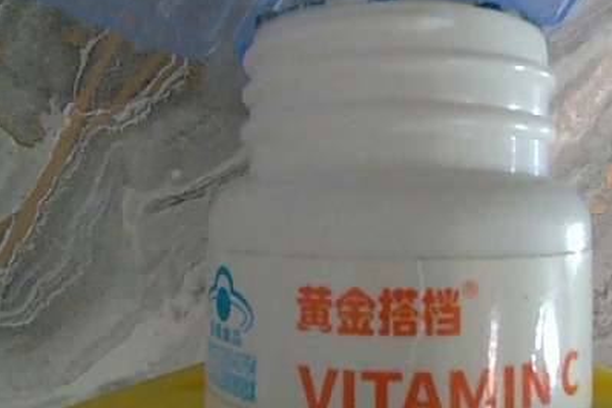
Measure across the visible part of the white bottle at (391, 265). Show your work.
Real span ≈ 4.0 cm
Edge pixels: (212, 265), (589, 265)
Span in the image = 589 - 212 = 377 px
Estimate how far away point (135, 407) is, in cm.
7.4
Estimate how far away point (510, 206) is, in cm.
5.8
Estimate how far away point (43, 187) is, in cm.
10.7
